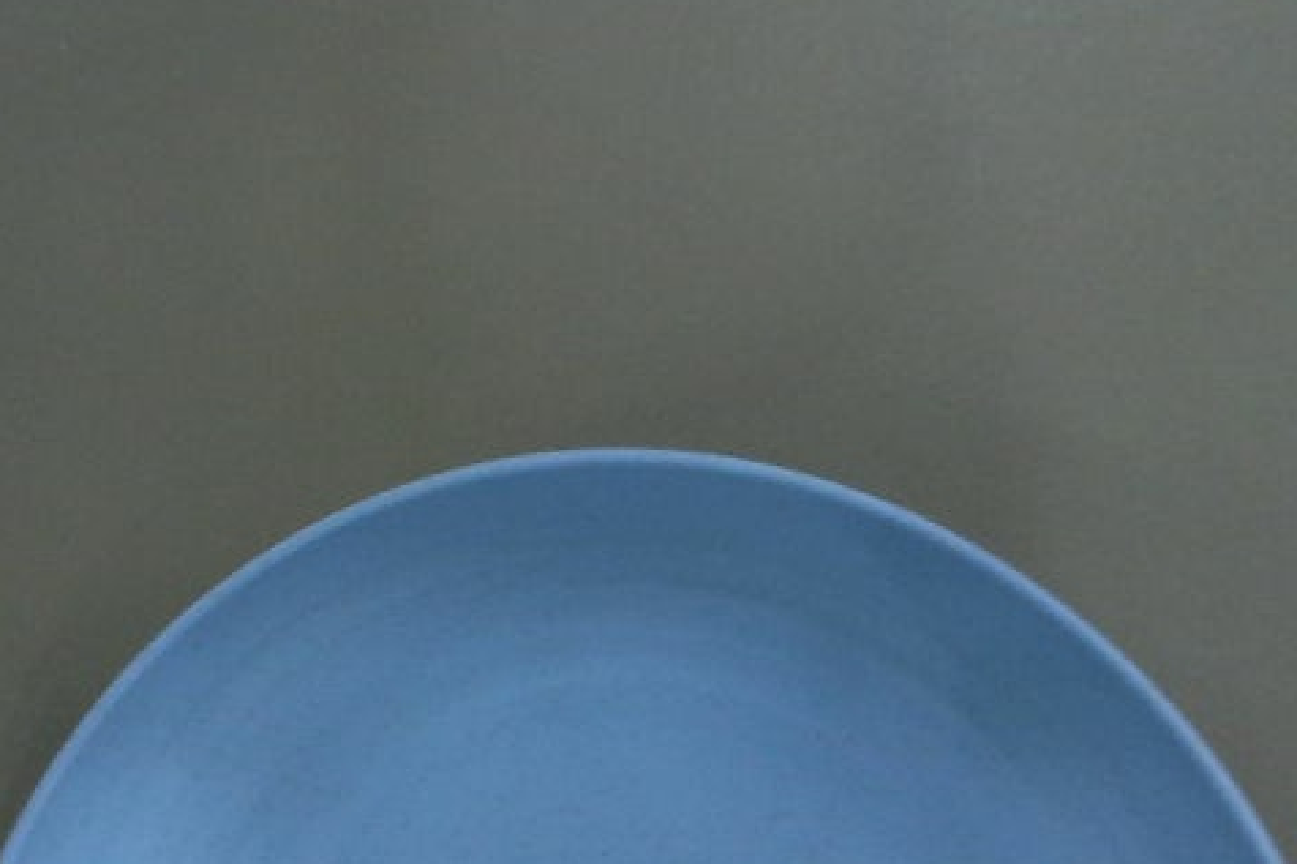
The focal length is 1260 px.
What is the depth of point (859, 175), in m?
0.241
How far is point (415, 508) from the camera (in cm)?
20.7
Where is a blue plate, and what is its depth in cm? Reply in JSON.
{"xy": [562, 745], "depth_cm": 22.3}
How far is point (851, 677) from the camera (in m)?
0.216
